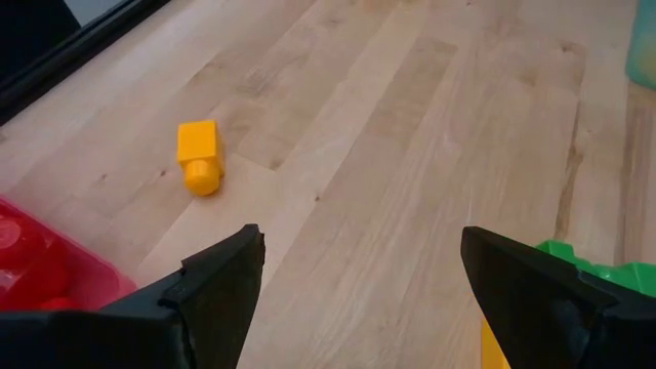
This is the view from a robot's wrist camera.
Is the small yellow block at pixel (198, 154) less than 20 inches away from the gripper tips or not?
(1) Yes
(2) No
(1)
